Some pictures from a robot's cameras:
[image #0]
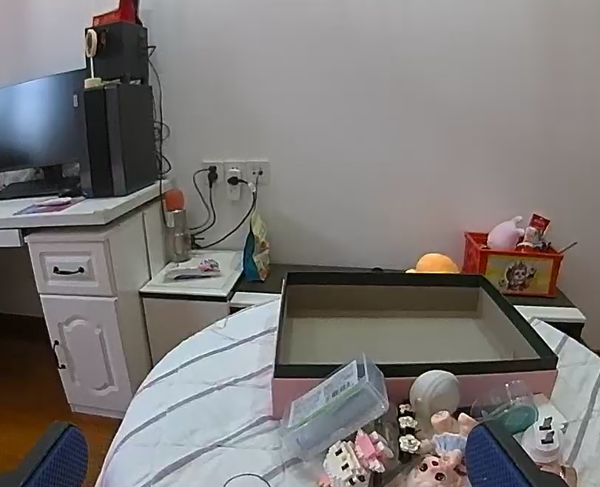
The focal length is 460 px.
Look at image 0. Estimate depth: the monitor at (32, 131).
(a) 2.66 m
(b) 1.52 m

b

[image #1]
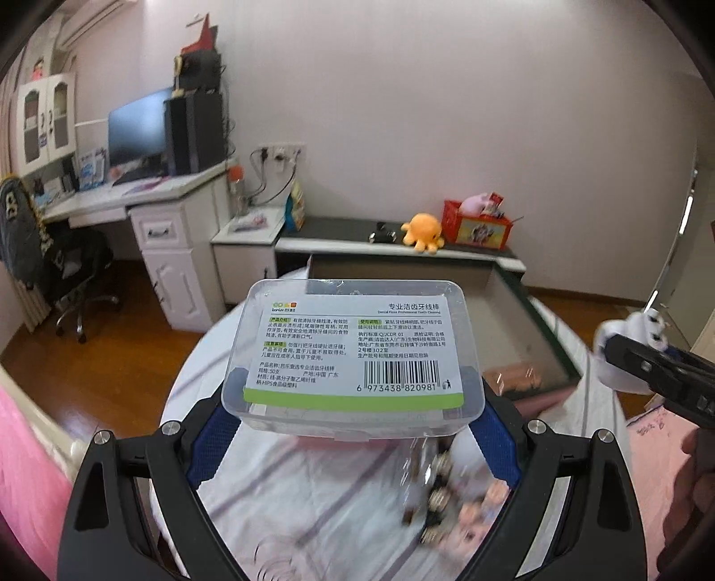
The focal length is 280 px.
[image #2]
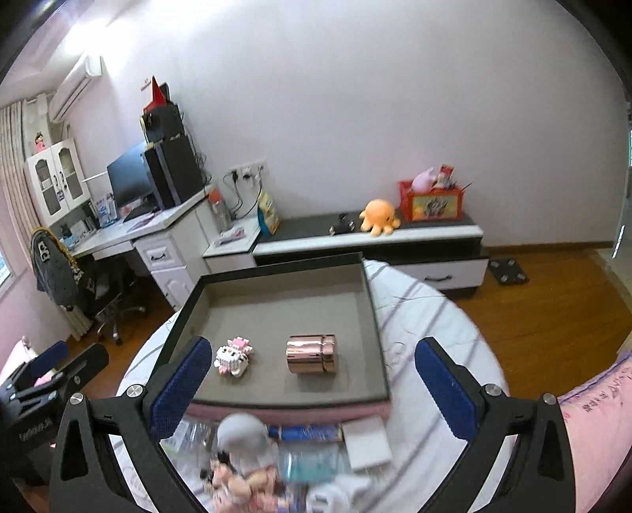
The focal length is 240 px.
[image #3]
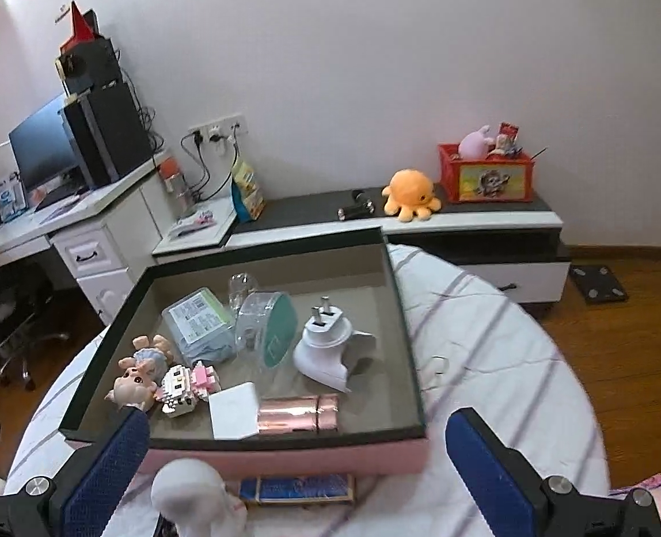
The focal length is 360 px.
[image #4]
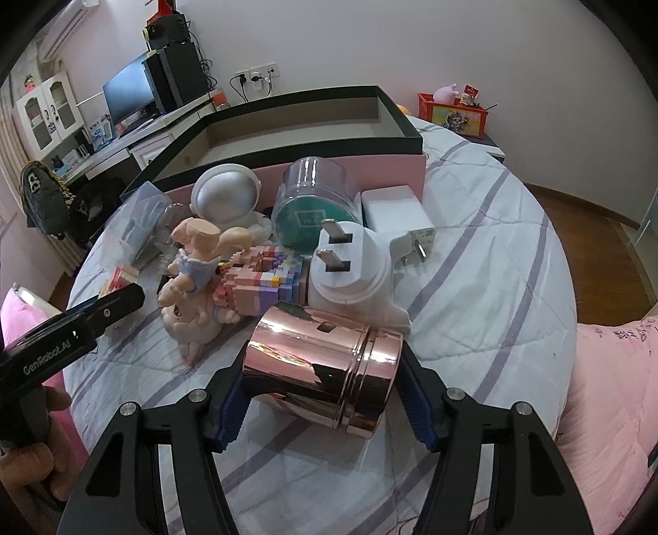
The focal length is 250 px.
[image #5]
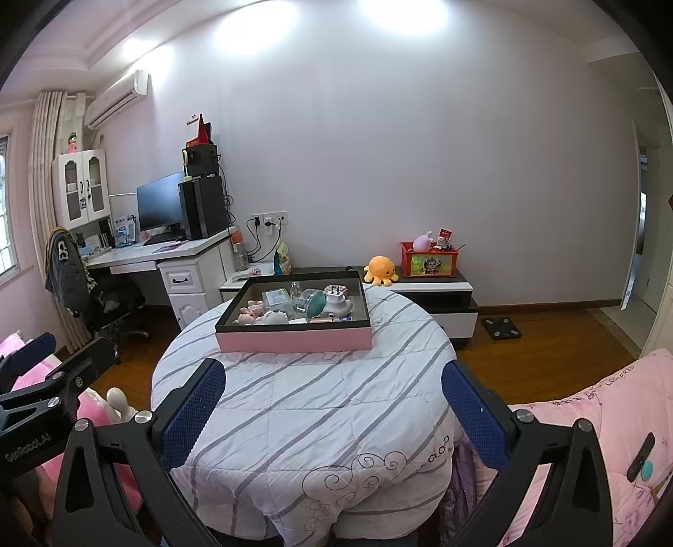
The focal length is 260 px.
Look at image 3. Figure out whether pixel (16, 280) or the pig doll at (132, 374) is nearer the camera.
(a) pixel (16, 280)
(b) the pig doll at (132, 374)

b

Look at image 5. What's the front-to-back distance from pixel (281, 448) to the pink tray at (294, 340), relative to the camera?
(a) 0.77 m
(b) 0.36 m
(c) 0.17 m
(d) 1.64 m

c

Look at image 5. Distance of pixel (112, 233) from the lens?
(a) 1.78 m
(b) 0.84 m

a

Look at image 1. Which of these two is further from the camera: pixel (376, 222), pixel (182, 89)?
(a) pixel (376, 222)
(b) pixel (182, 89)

a

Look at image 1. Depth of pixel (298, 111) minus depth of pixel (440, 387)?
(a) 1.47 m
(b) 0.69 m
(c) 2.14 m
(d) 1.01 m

d

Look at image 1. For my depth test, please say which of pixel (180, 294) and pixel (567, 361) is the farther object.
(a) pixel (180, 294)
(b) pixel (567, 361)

a

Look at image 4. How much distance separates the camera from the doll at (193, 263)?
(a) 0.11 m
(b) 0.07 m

a

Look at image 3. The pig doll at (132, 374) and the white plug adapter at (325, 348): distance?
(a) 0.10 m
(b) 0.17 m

b

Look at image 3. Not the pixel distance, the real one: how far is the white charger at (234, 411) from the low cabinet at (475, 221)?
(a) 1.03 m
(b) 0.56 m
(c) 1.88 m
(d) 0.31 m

a

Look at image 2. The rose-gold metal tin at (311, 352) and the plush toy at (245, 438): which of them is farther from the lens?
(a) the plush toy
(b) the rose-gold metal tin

b

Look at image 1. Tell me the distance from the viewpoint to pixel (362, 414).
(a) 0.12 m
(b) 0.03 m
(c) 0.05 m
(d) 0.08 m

d

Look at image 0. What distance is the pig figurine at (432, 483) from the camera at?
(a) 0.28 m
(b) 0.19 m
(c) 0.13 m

a

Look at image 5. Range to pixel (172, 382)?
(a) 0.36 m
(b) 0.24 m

a

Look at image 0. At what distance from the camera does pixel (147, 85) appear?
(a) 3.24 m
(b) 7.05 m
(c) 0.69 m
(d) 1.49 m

d

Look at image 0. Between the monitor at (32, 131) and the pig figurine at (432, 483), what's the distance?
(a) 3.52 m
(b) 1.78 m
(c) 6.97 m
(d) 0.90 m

b

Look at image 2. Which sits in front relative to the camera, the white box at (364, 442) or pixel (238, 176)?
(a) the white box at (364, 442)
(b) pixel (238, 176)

a

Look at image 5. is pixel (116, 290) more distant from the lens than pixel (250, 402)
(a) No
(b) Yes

b

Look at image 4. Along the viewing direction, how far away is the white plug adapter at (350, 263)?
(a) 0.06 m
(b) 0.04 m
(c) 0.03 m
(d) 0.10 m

d

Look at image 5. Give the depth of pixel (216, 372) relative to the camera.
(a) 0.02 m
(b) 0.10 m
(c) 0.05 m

b

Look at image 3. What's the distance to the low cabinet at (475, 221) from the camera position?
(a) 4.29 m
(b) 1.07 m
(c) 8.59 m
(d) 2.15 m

b

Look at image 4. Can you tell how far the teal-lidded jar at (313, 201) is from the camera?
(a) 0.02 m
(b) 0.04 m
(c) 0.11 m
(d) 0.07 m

c

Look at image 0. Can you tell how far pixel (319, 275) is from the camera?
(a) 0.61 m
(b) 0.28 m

a

